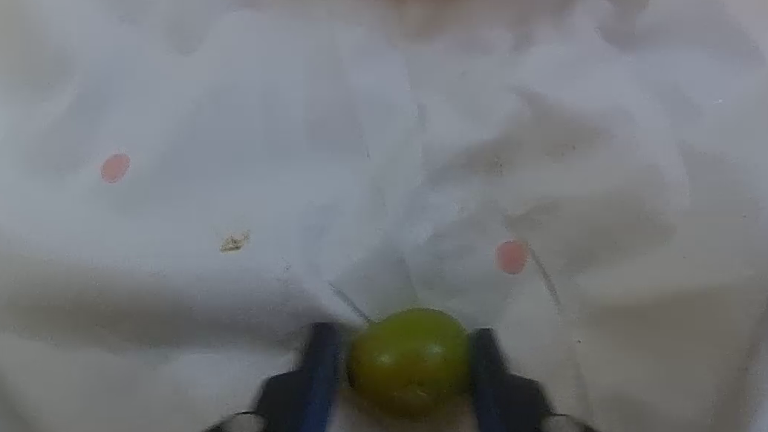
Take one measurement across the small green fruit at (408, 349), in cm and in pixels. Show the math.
Physical size: about 2.8 cm
Opposite edges: (408, 309), (408, 419)
Size in pixels = 419 - 309 = 110 px
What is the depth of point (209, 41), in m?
0.137
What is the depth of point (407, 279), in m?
0.128
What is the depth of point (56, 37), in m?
0.119
